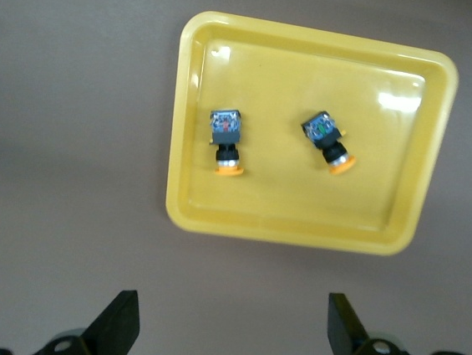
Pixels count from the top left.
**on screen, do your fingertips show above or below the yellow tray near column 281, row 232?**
In the picture, the fingertips are below the yellow tray near column 281, row 232.

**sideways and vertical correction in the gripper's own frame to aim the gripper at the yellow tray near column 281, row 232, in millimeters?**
It's 45 millimeters right and 40 millimeters down in the gripper's frame.

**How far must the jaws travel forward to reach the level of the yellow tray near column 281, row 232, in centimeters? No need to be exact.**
About 27 centimeters.

